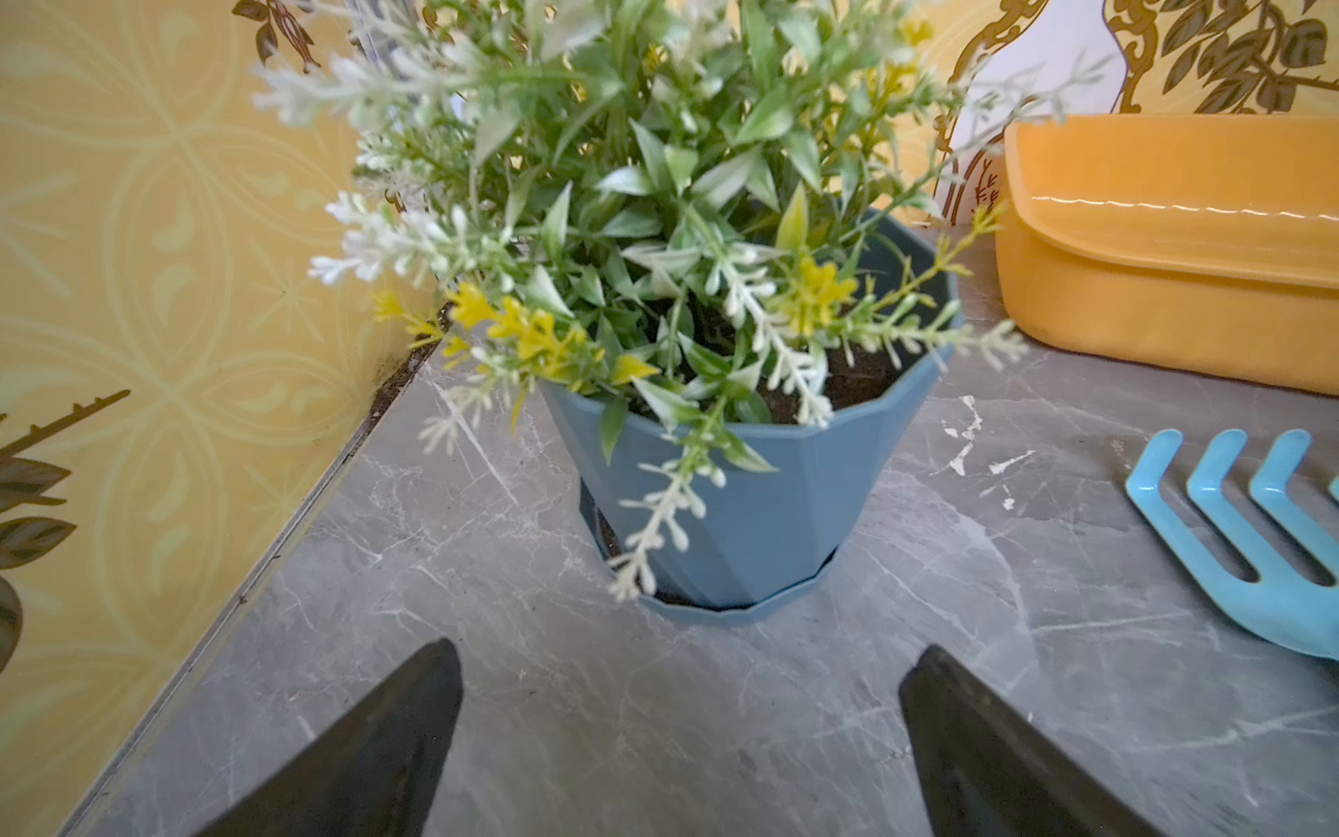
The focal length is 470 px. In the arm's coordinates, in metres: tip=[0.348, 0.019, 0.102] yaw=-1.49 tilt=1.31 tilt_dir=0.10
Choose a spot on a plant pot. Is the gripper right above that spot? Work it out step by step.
Plant pot: at (746, 500)
Spot straight below the gripper: (697, 790)
Offset right in the image ≈ 0.019 m
Offset up in the image ≈ 0.036 m
Image right, in the arm's axes = (cos(yaw), sin(yaw)) = (cos(-1.49), sin(-1.49)) = (0.081, -0.997)
Image up, in the arm's axes = (-sin(yaw), cos(yaw)) = (0.997, 0.081)
Move = offset right × image right + offset up × image up = 0.019 × (0.081, -0.997) + 0.036 × (0.997, 0.081) = (0.037, -0.016) m
Goal = tip + move = (0.348, 0.019) + (0.037, -0.016) = (0.385, 0.003) m
Distance to move = √(0.037² + (-0.016)²) = 0.040 m
Lined up (within 0.02 m)? 0.040 ≥ 0.02, so no
